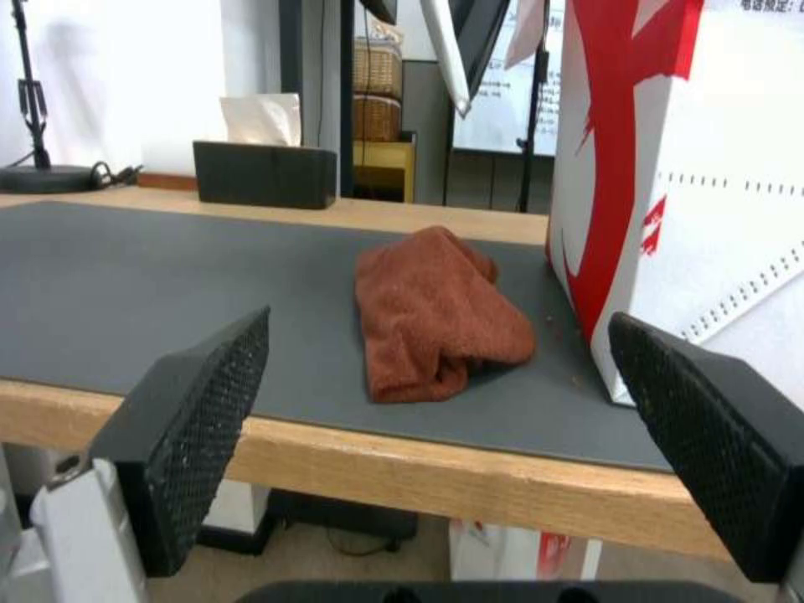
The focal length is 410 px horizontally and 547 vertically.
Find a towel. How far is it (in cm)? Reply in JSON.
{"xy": [436, 319], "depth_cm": 22.8}
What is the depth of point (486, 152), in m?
2.331
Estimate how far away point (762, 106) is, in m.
0.191
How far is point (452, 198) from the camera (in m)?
2.606
